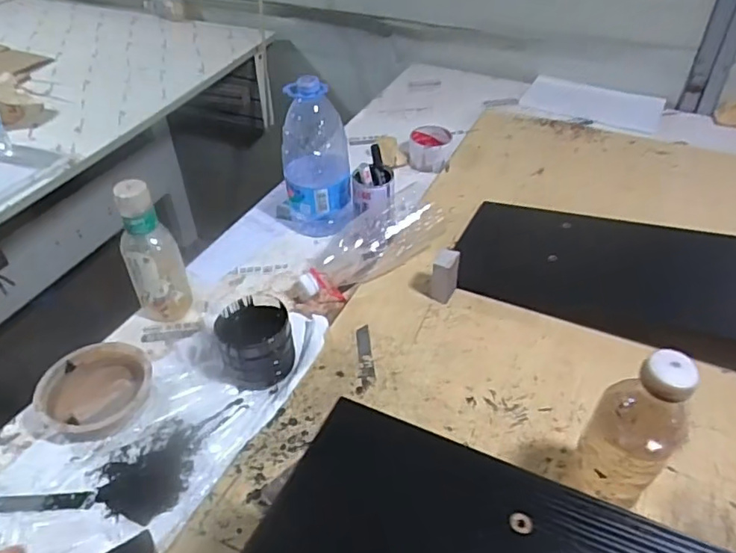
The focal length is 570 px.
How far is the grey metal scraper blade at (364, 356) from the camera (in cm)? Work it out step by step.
Opposite edges: (362, 326), (367, 387)
True span ~ 7.9 cm
Span in pixels = sqrt((367 - 362)**2 + (387 - 326)**2) = 61 px
Distance from the camera = focal length * true span / span in pixels = 570 * 7.9 / 61 = 73.8 cm
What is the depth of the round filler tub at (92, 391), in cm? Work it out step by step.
Opposite edges: (33, 394), (150, 393)
True span ~ 14.0 cm
Span in pixels = sqrt((150 - 33)**2 + (394 - 393)**2) = 117 px
Distance from the camera = focal length * true span / span in pixels = 570 * 14.0 / 117 = 68.2 cm
